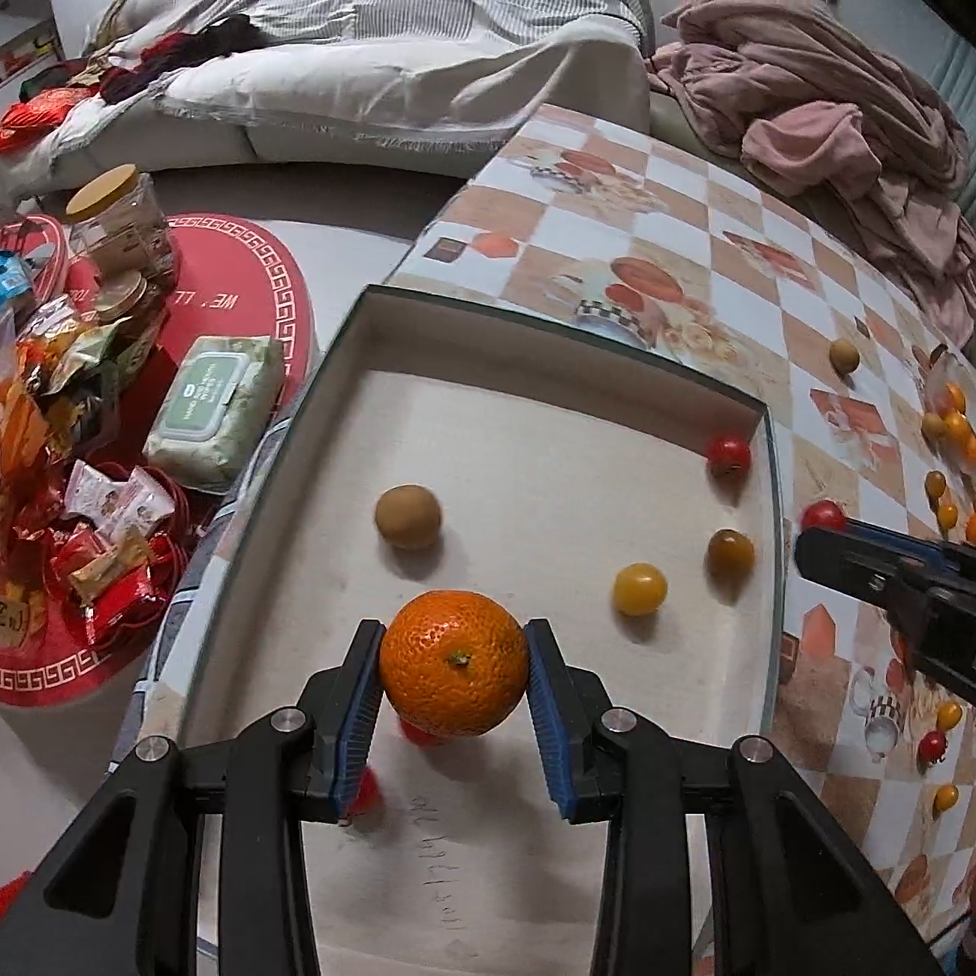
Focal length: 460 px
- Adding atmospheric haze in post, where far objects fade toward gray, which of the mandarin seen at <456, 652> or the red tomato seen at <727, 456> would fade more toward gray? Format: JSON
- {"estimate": "the red tomato"}
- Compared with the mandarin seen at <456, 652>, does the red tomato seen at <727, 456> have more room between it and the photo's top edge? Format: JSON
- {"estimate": "no"}
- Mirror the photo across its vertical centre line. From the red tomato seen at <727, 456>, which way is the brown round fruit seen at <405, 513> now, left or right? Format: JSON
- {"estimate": "right"}
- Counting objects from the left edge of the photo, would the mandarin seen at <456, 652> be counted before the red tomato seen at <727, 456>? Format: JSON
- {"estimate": "yes"}
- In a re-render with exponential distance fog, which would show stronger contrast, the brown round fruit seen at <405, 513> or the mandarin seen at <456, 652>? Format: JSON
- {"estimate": "the mandarin"}
